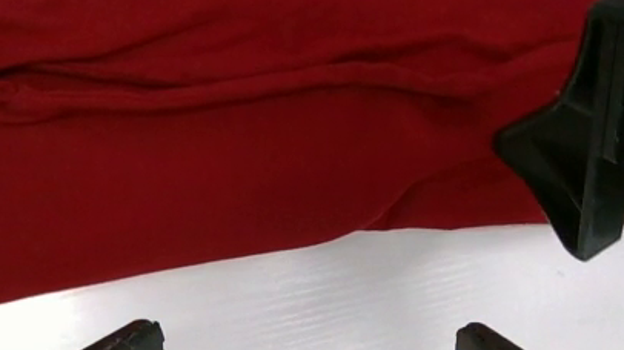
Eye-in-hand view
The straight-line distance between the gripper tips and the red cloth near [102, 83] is 198 mm.
